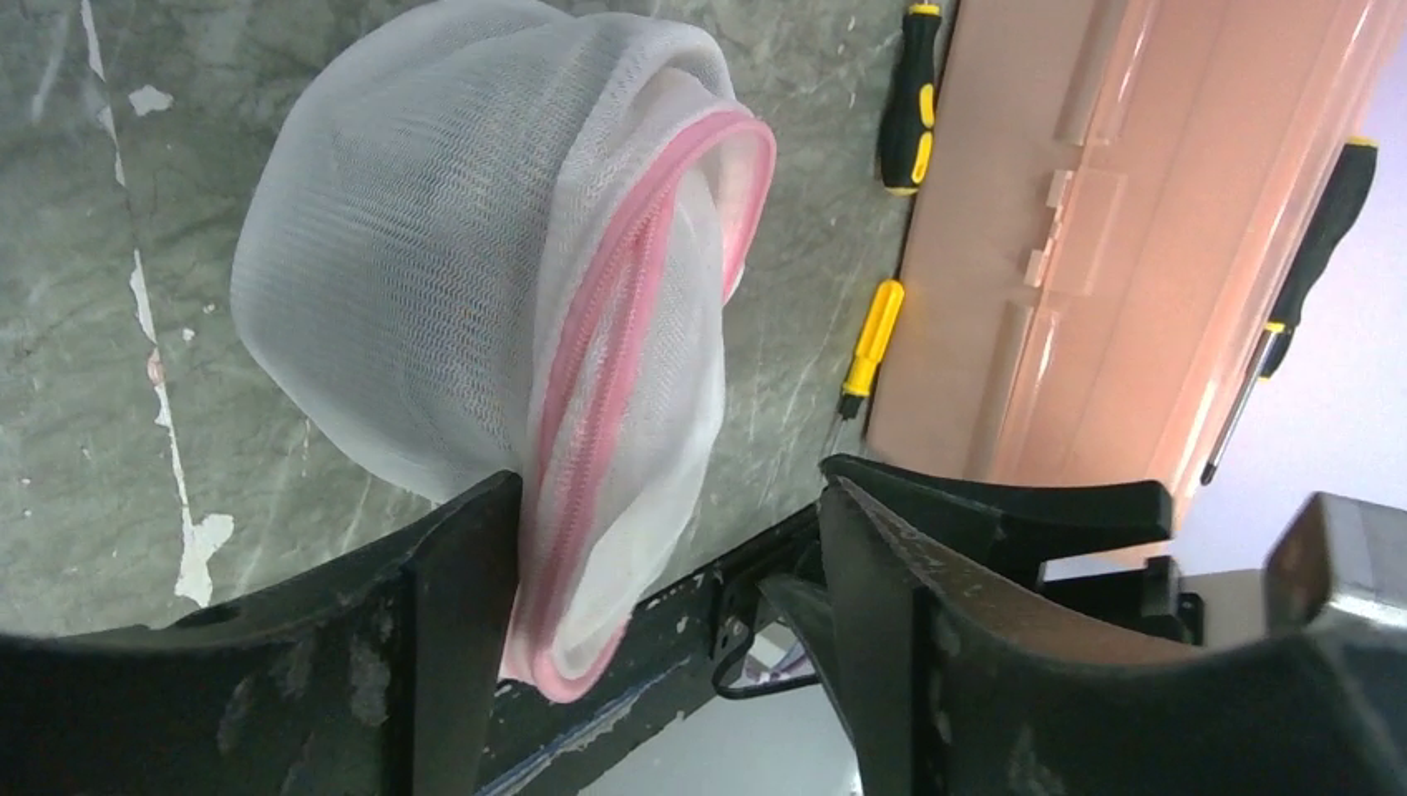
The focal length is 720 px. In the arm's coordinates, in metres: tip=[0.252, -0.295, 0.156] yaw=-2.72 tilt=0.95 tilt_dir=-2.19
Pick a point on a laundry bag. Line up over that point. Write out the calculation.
Laundry bag: at (505, 211)
Going straight down, the gripper lands at: (661, 481)
Error right in the picture ≈ -0.014 m
Error up in the picture ≈ 0.055 m
Picture right, in the arm's axes = (cos(yaw), sin(yaw)) = (cos(-2.72), sin(-2.72)) = (-0.912, -0.409)
Picture up, in the arm's axes = (-sin(yaw), cos(yaw)) = (0.409, -0.912)
Move = error right · picture right + error up · picture up = -0.014 · (-0.912, -0.409) + 0.055 · (0.409, -0.912) = (0.035, -0.044) m
New position = tip + move = (0.252, -0.295) + (0.035, -0.044) = (0.287, -0.339) m
Distance to move = √(0.035² + (-0.044)²) = 0.056 m
Lined up to begin with (within 0.02 m)? 0.056 ≥ 0.02, so no
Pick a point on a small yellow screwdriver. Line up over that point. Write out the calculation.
Small yellow screwdriver: at (871, 344)
Going straight down, the gripper lands at: (661, 481)
Error right in the picture ≈ 0.339 m
Error up in the picture ≈ -0.103 m (measured parallel to the ground, though from here the point appears above the landing spot)
Picture right, in the arm's axes = (cos(yaw), sin(yaw)) = (cos(-2.72), sin(-2.72)) = (-0.912, -0.409)
Picture up, in the arm's axes = (-sin(yaw), cos(yaw)) = (0.409, -0.912)
Move = error right · picture right + error up · picture up = 0.339 · (-0.912, -0.409) + (-0.103) · (0.409, -0.912) = (-0.351, -0.045) m
New position = tip + move = (0.252, -0.295) + (-0.351, -0.045) = (-0.099, -0.340) m
Distance to move = √((-0.351)² + (-0.045)²) = 0.354 m
Lined up to begin with (within 0.02 m)? 0.354 ≥ 0.02, so no
